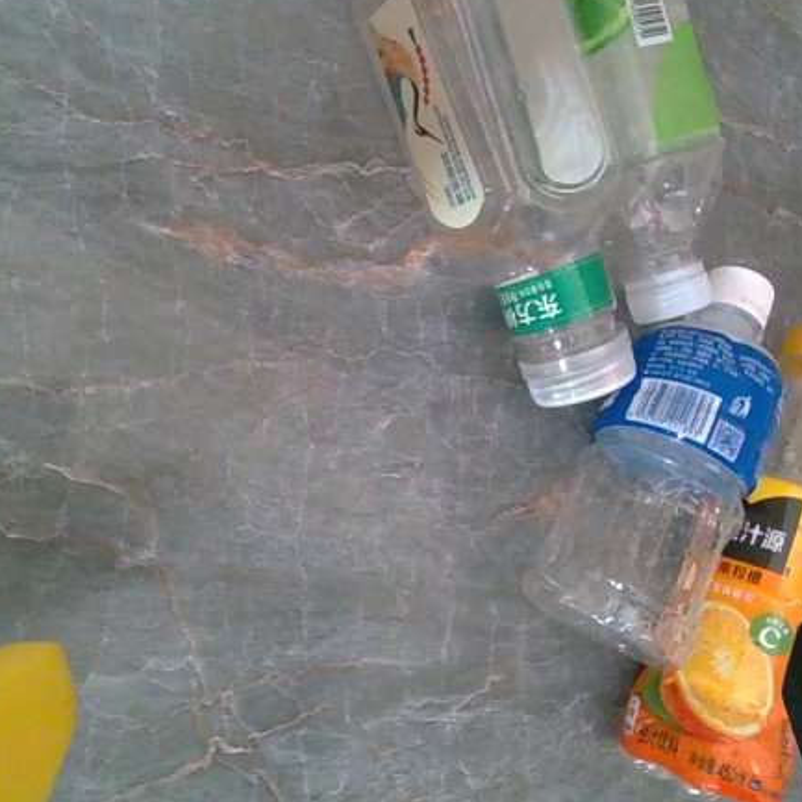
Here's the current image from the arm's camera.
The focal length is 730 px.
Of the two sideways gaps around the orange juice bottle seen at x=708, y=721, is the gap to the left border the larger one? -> yes
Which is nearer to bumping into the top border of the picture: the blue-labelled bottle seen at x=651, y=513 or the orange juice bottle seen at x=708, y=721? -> the blue-labelled bottle
